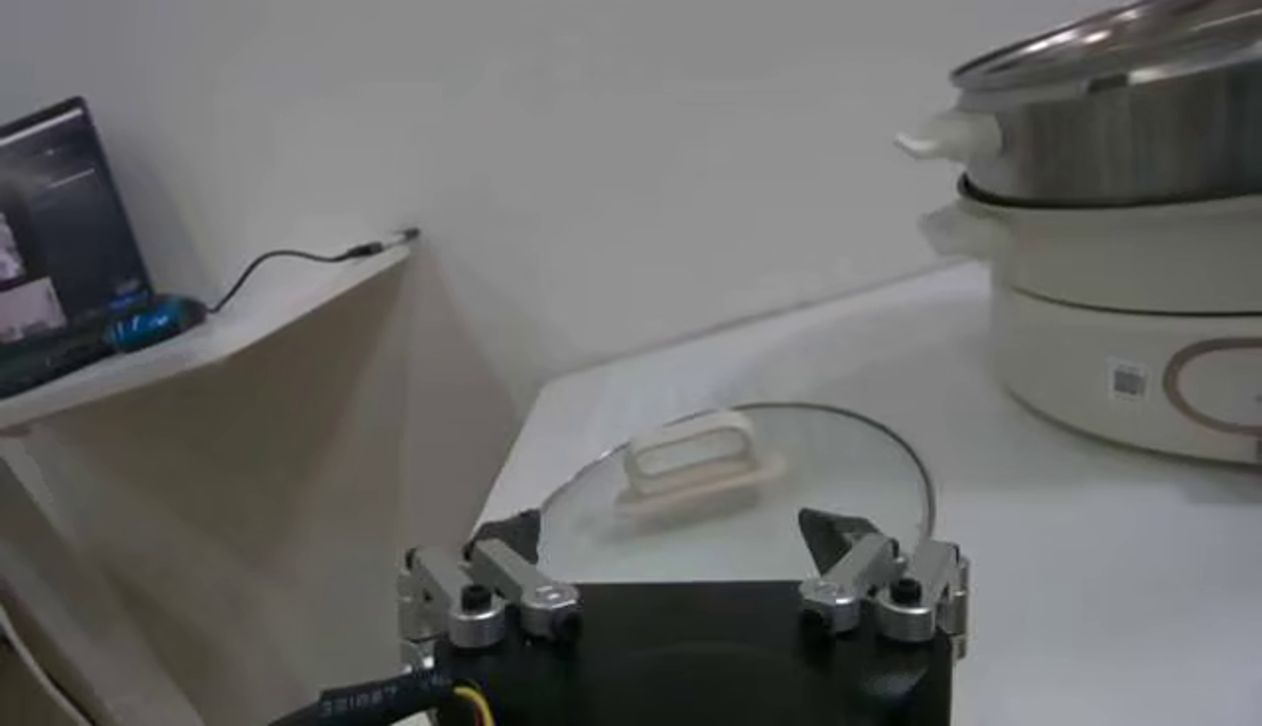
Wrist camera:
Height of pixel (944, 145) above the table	186 mm
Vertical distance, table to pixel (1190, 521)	0 mm
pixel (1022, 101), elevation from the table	202 mm
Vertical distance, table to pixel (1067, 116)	193 mm
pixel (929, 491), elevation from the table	0 mm
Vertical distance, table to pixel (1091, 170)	166 mm
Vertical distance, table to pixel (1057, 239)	129 mm
